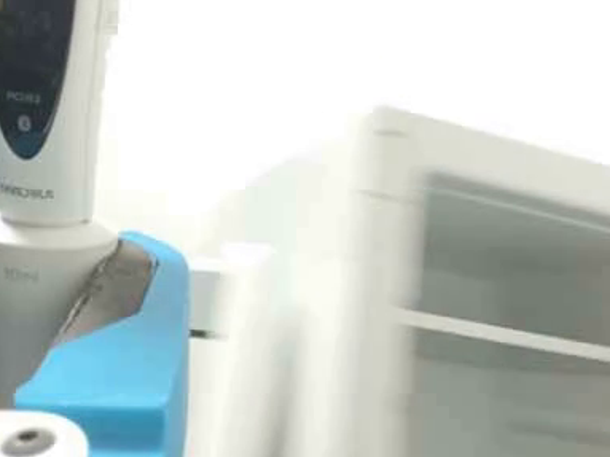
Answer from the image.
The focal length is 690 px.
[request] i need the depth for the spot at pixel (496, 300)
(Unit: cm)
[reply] I'd say 71.3 centimetres.
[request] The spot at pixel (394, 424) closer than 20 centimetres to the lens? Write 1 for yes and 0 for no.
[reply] 0
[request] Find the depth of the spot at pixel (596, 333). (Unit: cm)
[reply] Roughly 60.7 centimetres.
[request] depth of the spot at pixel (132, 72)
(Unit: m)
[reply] 1.120 metres, roughly.
